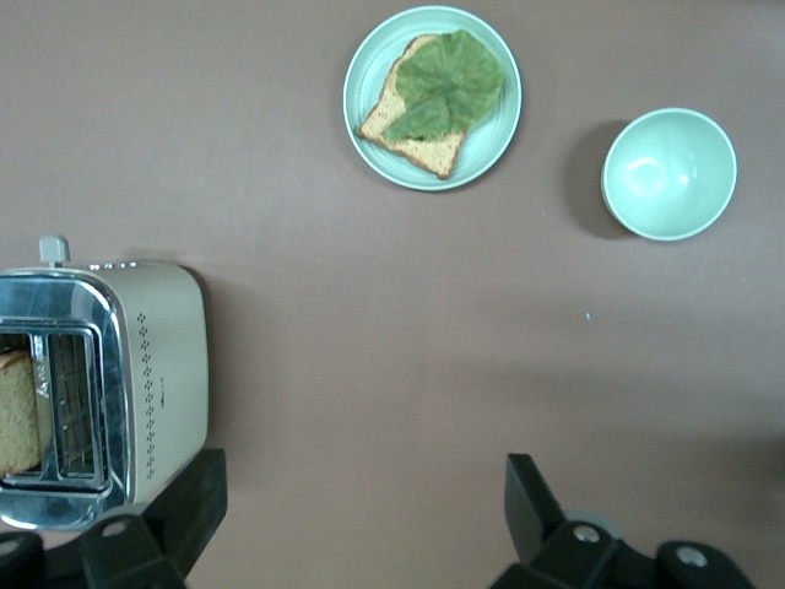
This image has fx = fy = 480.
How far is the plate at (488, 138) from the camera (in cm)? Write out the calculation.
Physical span ~ 20.0 cm
Edge pixels: (344, 98), (521, 98)
Span in the image = 521 - 344 = 177 px
Depth = focal length * physical span / span in the image = 480 * 20.0 / 177 = 54.2 cm
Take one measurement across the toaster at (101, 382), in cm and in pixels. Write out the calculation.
Physical span ~ 17.6 cm
Edge pixels: (34, 382), (207, 382)
Span in the image = 207 - 34 = 173 px
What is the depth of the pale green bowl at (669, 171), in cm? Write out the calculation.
Physical span ~ 13.4 cm
Edge pixels: (624, 129), (714, 218)
Span in the image = sqrt((714 - 624)**2 + (218 - 129)**2) = 127 px
Depth = focal length * physical span / span in the image = 480 * 13.4 / 127 = 50.6 cm
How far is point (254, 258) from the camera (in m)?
0.588
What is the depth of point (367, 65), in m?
0.541
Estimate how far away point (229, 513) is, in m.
0.631
